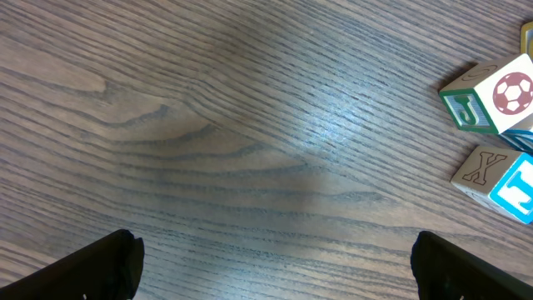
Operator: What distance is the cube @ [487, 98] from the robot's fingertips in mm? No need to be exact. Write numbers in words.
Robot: One hundred thirty-five millimetres
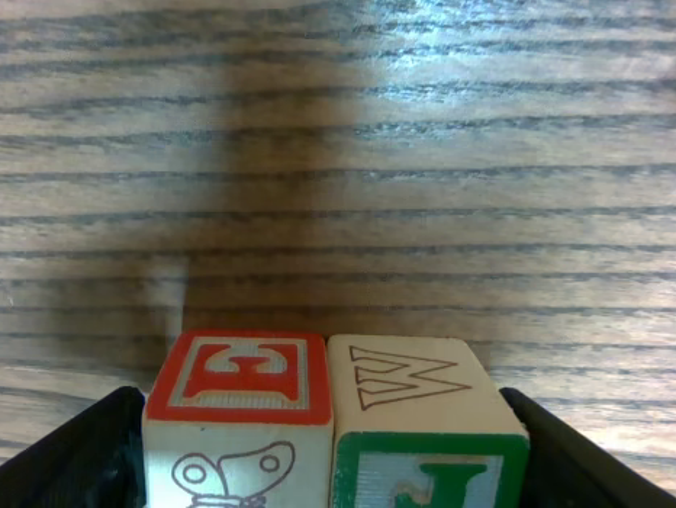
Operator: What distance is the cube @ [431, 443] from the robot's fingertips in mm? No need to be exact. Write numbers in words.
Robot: Thirty-two millimetres
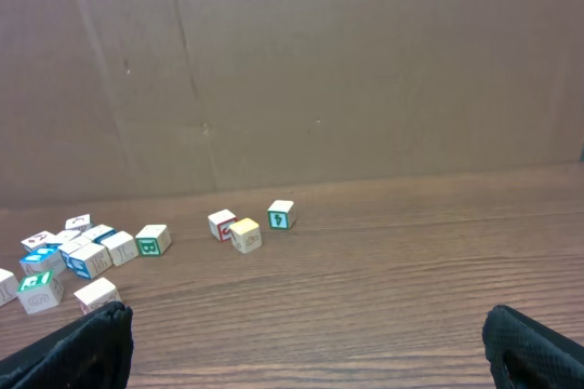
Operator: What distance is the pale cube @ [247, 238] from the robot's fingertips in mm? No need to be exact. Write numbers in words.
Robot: Three hundred sixty-seven millimetres
